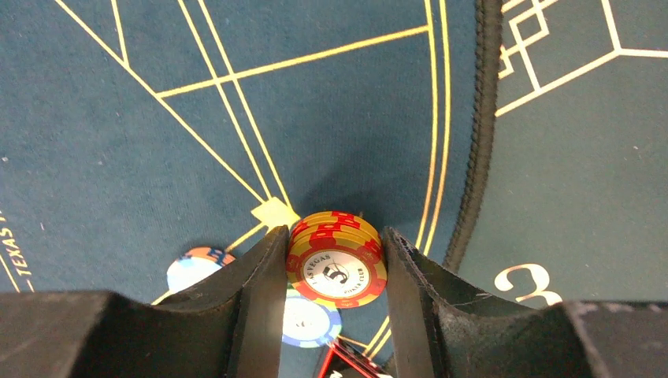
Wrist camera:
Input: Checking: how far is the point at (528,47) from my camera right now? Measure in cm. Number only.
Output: 12.1
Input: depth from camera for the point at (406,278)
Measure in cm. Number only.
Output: 10.1
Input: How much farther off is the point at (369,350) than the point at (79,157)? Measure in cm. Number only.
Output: 4.4
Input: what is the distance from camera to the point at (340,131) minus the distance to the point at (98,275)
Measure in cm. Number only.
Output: -5.5
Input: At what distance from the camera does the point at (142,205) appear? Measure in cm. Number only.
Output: 16.7
